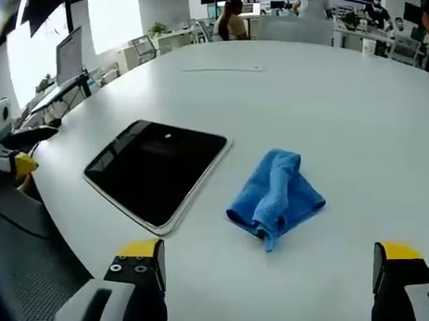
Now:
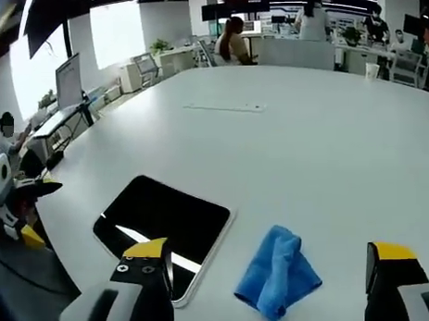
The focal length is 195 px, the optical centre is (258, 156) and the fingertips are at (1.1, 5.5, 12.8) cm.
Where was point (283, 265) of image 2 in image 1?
[283, 176]
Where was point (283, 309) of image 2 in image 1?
[284, 222]
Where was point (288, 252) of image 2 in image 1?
[288, 164]
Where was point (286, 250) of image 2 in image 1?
[286, 162]
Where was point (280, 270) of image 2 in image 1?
[279, 180]
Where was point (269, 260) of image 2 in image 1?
[266, 177]
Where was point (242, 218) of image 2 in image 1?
[239, 148]
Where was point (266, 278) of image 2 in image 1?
[263, 195]
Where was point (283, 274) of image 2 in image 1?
[282, 184]
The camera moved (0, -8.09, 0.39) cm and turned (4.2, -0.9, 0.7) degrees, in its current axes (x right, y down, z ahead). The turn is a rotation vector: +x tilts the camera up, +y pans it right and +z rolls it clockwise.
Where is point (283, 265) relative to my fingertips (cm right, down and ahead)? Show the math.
In image 1: (283, 176)
Lens distortion: too large to triangulate
Estimated depth ~ 18.6 cm
Right of the camera ~ 2.7 cm
Down from the camera ~ 11.9 cm
From the fingertips = (right, down, depth) - fingertips = (2.7, 11.9, 18.6) - (1.1, 5.5, 12.8) = (1.6, 6.4, 5.8) cm
Between the fingers? no
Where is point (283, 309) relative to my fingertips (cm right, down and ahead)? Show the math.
In image 1: (284, 222)
Lens distortion: too large to triangulate
Estimated depth ~ 14.6 cm
Right of the camera ~ 2.5 cm
Down from the camera ~ 15.0 cm
From the fingertips = (right, down, depth) - fingertips = (2.5, 15.0, 14.6) - (1.1, 5.5, 12.8) = (1.4, 9.5, 1.8) cm
Between the fingers? no
